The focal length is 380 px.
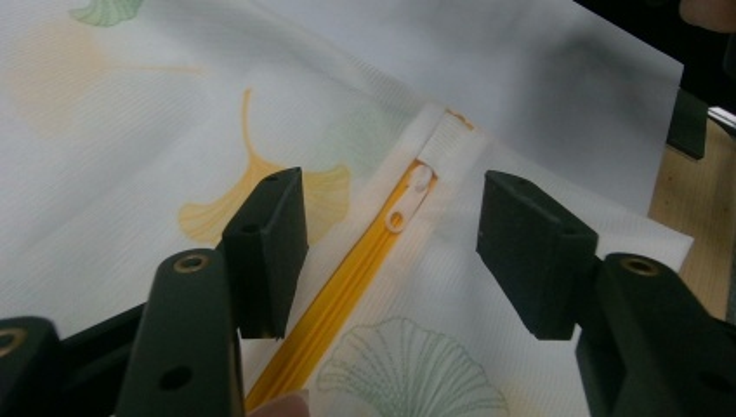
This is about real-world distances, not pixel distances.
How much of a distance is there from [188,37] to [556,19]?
0.600ft

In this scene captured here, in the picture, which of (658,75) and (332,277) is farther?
(658,75)

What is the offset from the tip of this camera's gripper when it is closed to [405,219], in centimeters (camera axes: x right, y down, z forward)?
(0.8, 0.9, 2.4)

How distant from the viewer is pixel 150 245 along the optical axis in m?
0.112

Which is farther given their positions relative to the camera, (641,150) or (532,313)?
(641,150)

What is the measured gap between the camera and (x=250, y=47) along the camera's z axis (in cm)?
14.8

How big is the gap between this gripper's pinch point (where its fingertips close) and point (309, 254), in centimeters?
3.3

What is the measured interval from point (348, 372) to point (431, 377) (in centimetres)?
2.6

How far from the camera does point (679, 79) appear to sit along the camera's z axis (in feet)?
0.663

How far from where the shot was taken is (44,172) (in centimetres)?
11.4

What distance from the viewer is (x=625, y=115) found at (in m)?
0.184

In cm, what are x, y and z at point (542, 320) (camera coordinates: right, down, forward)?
(3.7, 2.4, 8.0)

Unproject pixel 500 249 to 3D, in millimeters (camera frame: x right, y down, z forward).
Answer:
(34, 10, 95)

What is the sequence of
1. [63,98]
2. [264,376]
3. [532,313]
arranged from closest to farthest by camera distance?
[532,313], [264,376], [63,98]

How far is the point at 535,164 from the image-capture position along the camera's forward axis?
156 millimetres

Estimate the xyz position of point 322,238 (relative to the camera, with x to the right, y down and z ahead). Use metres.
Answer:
(-0.015, 0.010, 0.123)

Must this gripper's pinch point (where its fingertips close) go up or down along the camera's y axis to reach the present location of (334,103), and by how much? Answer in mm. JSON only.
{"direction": "up", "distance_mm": 36}

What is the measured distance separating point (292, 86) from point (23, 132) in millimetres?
87

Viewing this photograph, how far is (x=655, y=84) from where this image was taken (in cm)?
19.7

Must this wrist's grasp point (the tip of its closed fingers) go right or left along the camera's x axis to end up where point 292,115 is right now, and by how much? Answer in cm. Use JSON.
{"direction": "left", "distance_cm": 3.3}

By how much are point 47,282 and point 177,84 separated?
75 mm

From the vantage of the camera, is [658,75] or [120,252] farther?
[658,75]

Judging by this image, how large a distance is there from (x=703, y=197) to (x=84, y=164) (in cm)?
27.4

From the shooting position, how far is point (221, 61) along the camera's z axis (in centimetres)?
14.2

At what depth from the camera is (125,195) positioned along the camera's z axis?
0.117 meters

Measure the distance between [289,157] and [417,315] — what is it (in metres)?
0.069

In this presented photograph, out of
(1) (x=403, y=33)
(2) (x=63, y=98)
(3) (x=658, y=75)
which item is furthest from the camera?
(3) (x=658, y=75)
